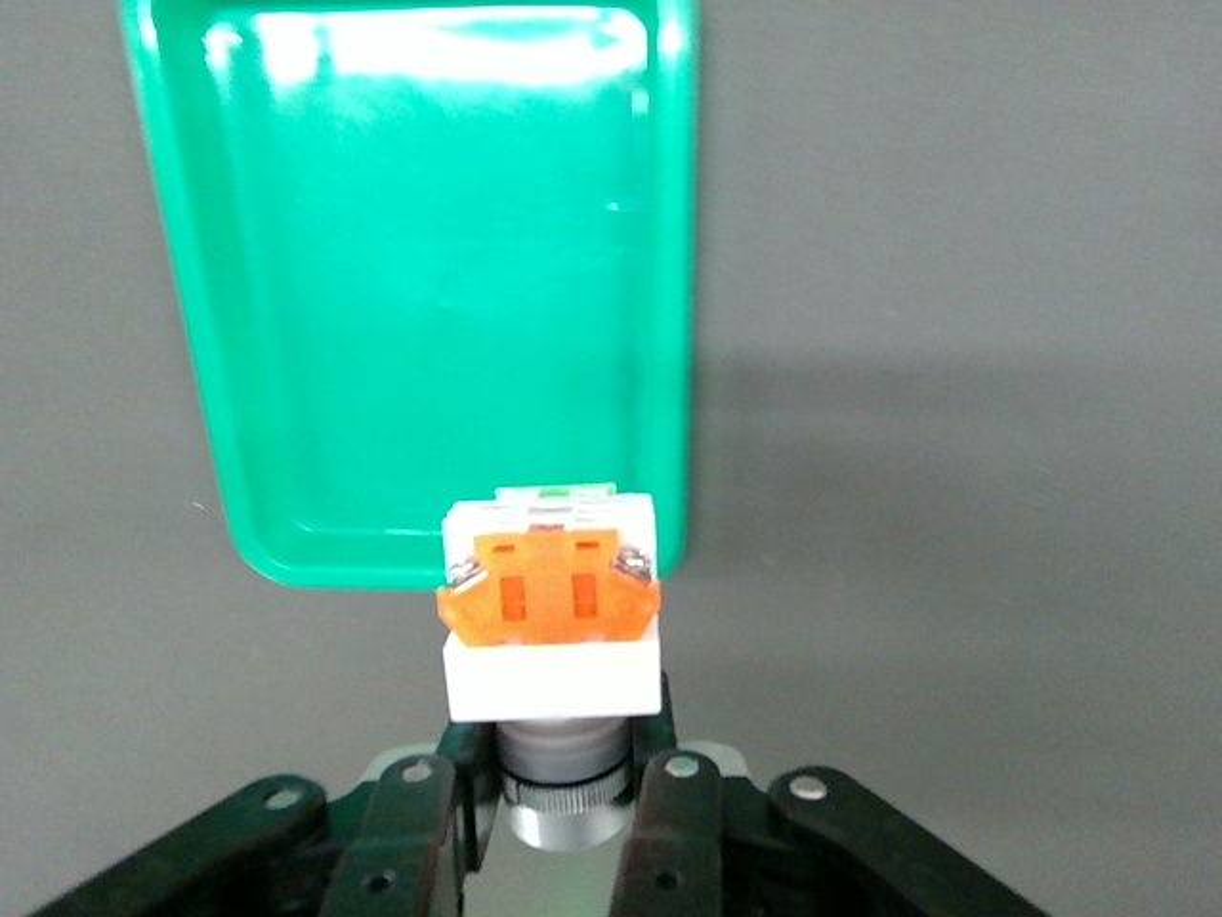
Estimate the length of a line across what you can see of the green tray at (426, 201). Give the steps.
Physical span ≈ 26.9 cm
Edge pixels: (180, 294), (690, 294)
Span in the image = 690 − 180 = 510 px
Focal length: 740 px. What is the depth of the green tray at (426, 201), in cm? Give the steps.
Distance from the camera = focal length × physical span ÷ span in the image = 740 × 26.9 ÷ 510 = 39.0 cm
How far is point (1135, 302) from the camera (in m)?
0.391
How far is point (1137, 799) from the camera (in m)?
0.507
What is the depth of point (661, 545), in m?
0.424
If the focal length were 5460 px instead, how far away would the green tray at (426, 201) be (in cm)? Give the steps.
Distance from the camera = focal length × physical span ÷ span in the image = 5460 × 26.9 ÷ 510 = 288.0 cm
